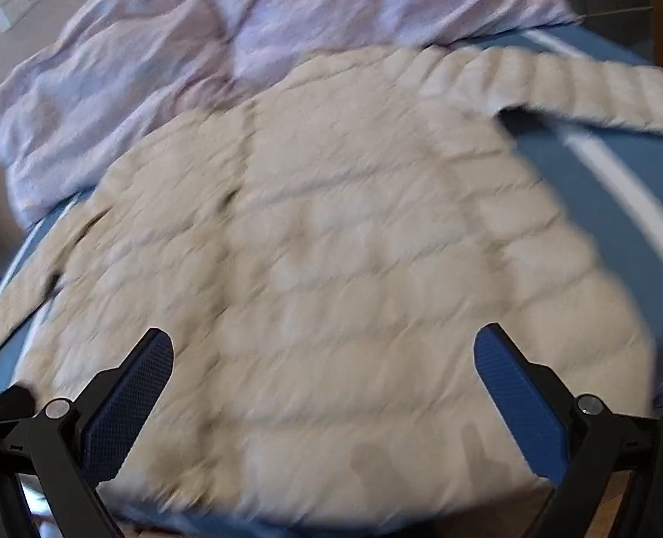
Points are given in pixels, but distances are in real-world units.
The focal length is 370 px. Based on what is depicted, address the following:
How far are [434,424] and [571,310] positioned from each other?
8.8 cm

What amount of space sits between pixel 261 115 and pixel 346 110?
13.1 centimetres

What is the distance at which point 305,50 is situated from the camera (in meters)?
0.480

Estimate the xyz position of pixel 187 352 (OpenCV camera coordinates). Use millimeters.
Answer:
(-93, 56, 221)

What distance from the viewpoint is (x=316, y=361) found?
189 millimetres

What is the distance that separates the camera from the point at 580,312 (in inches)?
5.97

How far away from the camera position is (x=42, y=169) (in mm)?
564

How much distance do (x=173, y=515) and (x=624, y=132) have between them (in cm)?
44.5

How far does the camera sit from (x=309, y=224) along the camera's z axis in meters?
0.264

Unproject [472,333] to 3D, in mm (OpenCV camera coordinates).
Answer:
(69, 33, 170)

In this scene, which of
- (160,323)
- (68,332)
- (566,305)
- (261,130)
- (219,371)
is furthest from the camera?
(261,130)

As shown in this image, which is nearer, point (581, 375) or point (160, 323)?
point (581, 375)

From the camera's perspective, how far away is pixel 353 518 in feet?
0.459

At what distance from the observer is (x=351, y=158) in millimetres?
294

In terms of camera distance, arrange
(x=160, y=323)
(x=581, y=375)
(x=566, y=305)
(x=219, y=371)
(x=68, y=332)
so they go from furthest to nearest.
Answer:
(x=68, y=332), (x=160, y=323), (x=219, y=371), (x=566, y=305), (x=581, y=375)

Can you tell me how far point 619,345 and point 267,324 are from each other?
0.646ft

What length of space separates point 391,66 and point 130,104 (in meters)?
0.451

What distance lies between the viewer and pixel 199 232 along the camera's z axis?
11.73 inches

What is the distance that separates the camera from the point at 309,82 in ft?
1.512

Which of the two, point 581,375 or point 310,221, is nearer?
point 581,375

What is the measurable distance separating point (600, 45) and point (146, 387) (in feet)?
2.040

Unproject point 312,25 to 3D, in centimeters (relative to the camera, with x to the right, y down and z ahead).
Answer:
(-2.7, -35.7, 45.3)

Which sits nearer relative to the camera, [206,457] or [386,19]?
[206,457]
